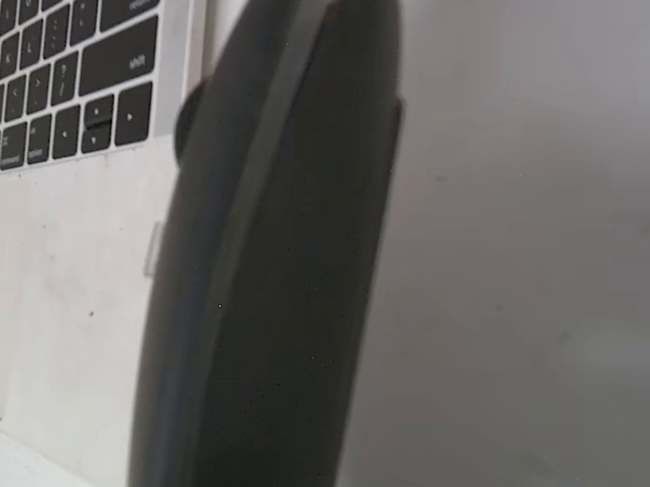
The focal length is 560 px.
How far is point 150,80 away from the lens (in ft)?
0.504

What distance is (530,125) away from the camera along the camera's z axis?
107 mm

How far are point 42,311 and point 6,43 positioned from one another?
113mm

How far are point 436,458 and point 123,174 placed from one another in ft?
0.349

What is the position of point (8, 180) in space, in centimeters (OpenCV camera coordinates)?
(-12.4, -2.4, 19.8)

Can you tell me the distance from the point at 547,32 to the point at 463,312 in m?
0.047

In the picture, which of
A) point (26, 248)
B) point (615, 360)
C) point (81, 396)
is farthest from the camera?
point (26, 248)

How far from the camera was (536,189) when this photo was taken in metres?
0.105

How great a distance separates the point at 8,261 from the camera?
0.191m

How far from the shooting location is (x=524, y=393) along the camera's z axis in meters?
0.103

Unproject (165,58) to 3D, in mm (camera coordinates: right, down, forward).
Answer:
(-45, -48, 150)

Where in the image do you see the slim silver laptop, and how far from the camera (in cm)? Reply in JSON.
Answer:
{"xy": [81, 279], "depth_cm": 16.2}

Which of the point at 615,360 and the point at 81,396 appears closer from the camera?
the point at 615,360

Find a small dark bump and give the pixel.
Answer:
[186,122]

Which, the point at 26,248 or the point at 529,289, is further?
the point at 26,248

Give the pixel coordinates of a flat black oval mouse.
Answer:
(263, 279)

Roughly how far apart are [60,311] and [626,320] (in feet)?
0.484

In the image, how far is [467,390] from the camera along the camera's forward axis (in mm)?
108

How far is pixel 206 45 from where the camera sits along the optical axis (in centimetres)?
15.0

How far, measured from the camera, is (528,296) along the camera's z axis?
104mm
